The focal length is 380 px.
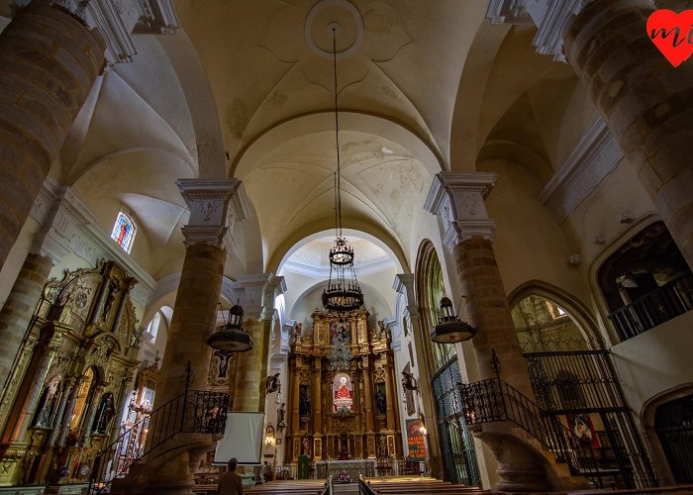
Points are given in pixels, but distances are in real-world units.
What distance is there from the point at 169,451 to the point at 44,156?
4.18m

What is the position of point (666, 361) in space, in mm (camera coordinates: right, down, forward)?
(5560, 1985, 6625)

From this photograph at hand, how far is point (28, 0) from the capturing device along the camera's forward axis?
10.5 ft

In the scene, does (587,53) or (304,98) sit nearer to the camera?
(587,53)

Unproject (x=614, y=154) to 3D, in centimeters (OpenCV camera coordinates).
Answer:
(538, -186, 766)

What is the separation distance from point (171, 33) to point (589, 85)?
4574 millimetres

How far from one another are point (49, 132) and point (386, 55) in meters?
6.77

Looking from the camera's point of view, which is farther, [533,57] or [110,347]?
[110,347]

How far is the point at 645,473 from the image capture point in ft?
22.1

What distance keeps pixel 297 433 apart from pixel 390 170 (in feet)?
44.4

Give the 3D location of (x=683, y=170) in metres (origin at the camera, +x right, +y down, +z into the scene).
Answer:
(2.29, -0.52, 2.59)

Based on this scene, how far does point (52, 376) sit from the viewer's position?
31.3 ft

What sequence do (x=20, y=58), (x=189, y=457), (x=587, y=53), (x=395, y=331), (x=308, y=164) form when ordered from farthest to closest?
(x=395, y=331), (x=308, y=164), (x=189, y=457), (x=587, y=53), (x=20, y=58)

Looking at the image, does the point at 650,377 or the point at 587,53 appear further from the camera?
the point at 650,377

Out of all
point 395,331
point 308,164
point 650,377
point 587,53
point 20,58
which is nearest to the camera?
point 20,58

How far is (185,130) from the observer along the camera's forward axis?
27.8ft

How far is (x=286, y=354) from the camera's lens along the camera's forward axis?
1995 cm

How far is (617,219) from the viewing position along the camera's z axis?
7.62m

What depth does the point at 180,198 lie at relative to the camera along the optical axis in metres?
12.0

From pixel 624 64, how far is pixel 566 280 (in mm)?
6571

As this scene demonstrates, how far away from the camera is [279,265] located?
41.7 ft

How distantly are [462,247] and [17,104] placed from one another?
20.6ft

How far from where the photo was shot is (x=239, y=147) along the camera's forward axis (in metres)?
8.23
